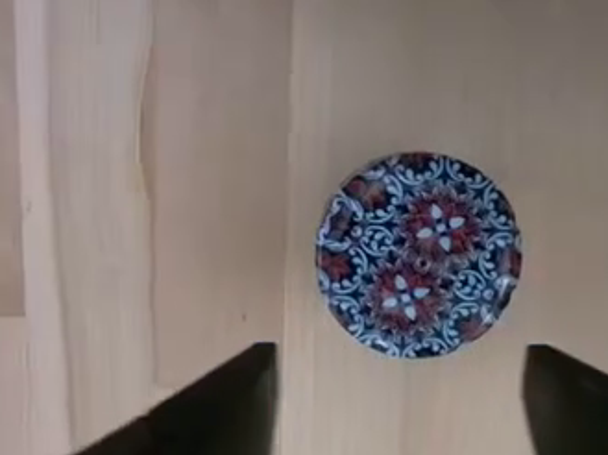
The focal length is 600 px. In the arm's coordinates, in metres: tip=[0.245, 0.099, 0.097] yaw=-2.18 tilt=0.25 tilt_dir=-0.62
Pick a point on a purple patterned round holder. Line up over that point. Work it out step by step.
Purple patterned round holder: at (420, 258)
Where the gripper would land: (378, 306)
Offset right in the image: about 0.013 m
Offset up in the image: about 0.015 m
Image right, in the arm's axes = (cos(yaw), sin(yaw)) = (cos(-2.18), sin(-2.18)) = (-0.572, -0.820)
Image up, in the arm's axes = (-sin(yaw), cos(yaw)) = (0.820, -0.572)
Move = offset right * image right + offset up * image up = 0.013 * (-0.572, -0.820) + 0.015 * (0.820, -0.572) = (0.005, -0.019) m
Target = tip + move = (0.245, 0.099) + (0.005, -0.019) = (0.250, 0.080) m
Distance to move = sqrt(0.005^2 + (-0.019)^2) = 0.01965 m
Lined up before the move (within 0.02 m)? 0.01965 < 0.02, so yes
